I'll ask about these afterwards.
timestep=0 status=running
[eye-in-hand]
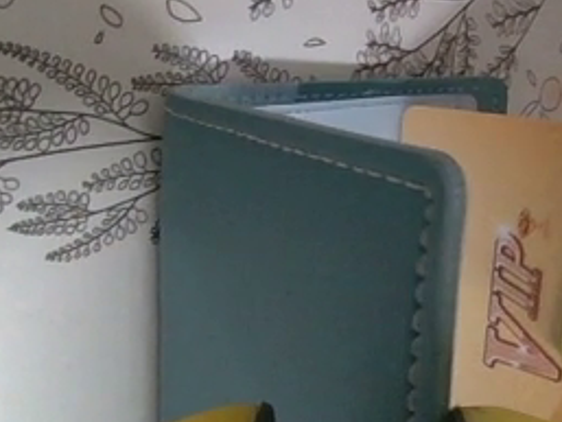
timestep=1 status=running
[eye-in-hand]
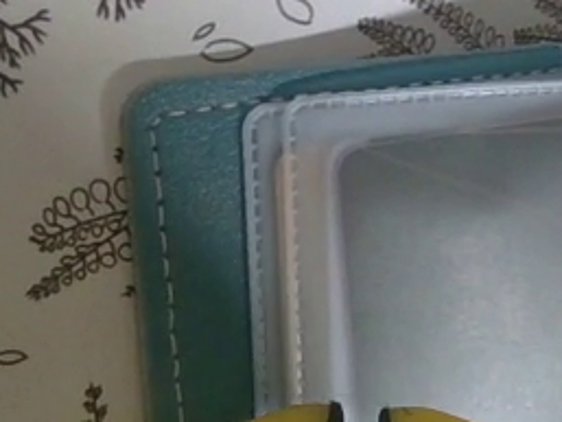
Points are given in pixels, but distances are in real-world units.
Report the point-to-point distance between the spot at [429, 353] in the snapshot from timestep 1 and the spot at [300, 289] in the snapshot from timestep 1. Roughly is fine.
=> Best guess: 2 cm.
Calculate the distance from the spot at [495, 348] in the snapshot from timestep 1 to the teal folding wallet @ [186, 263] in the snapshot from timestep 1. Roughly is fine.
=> About 4 cm apart.
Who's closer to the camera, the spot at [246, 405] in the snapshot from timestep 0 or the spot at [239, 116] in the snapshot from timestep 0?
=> Pretty sure it's the spot at [246, 405] in the snapshot from timestep 0.
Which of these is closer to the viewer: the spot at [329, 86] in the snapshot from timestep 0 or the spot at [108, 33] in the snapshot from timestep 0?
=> The spot at [108, 33] in the snapshot from timestep 0, by the look of it.
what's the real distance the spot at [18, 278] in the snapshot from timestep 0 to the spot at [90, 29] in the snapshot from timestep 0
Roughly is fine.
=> About 4 cm apart.
